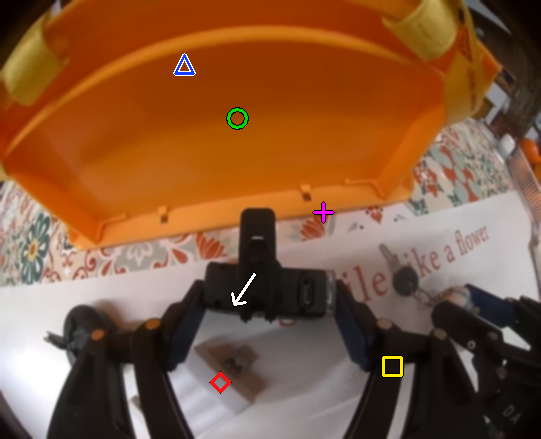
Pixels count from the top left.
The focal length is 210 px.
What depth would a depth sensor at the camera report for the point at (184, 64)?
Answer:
Roughly 4.4 centimeters from the viewpoint.
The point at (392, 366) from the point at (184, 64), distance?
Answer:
Around 11.8 centimeters, point to point.
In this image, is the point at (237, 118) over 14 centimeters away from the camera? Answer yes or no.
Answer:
No
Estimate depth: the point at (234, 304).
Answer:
9.8 centimeters.
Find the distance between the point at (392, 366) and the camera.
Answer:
Maybe 4.9 centimeters.
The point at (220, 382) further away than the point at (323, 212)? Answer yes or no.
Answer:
No
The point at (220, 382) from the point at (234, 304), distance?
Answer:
The distance is about 4.6 centimeters.
